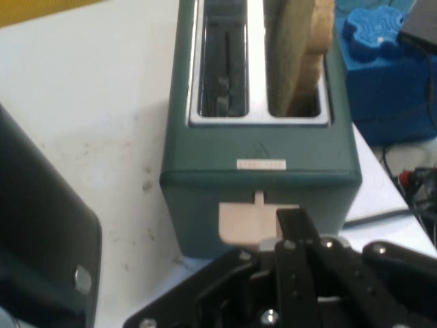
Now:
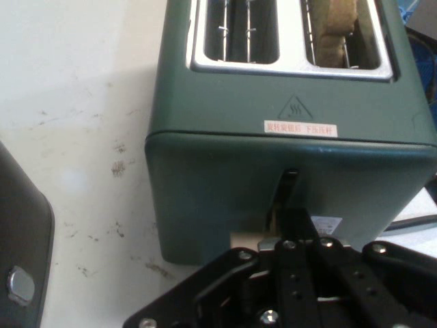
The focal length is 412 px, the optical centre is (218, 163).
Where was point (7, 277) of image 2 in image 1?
[73, 273]
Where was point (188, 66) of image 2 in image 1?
[186, 123]
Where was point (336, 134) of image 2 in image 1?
[285, 167]
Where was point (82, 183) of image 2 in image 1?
[120, 199]
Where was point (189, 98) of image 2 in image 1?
[187, 147]
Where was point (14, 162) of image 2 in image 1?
[71, 189]
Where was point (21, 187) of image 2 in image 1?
[77, 208]
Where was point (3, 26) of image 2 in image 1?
[49, 74]
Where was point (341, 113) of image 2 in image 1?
[289, 152]
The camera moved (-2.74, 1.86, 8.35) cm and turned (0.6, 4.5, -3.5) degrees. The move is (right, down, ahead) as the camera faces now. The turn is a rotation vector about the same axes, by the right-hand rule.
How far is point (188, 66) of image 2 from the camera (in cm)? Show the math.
Match in image 1: (186, 123)
Lens distortion: small
Corrected for the turn = (186, 123) rotated by (-0.6, -4.5, 3.5) degrees = (156, 124)
Disparity in y = 124 - 66 = 58 px
Pixels from centre = 124 - 163 = -39 px
Depth = (focal length × move down - pixels from centre × move ahead) / disparity = (412 × 1.86 - (-39) × 8.35) / 58 = (766.32 - (-325.65)) / 58 = 1091.97 / 58 = 18.8 cm
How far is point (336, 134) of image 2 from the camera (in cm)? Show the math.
Match in image 1: (285, 167)
Lens distortion: small
Corrected for the turn = (285, 167) rotated by (-0.6, -4.5, 3.5) degrees = (252, 174)
Disparity in x = 252 - 336 = -84 px
Pixels from centre = 252 - 218 = 34 px
Depth = (focal length × move right - pixels from centre × move ahead) / disparity = (412 × (-2.74) - 34 × 8.35) / (-84) = (-1128.88 - 283.9) / (-84) = -1412.78 / (-84) = 16.8 cm
